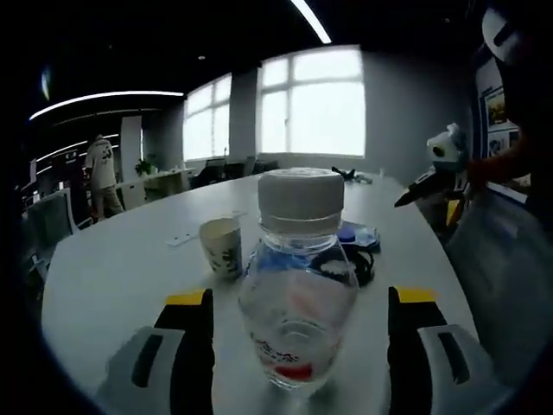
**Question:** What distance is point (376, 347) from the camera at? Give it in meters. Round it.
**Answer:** 0.14

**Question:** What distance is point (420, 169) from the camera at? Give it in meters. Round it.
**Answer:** 1.91

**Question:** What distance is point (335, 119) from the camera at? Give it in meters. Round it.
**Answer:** 2.27

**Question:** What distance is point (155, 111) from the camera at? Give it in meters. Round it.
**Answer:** 3.73

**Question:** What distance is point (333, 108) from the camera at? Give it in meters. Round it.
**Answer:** 2.23

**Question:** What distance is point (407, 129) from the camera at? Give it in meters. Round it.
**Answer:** 1.83

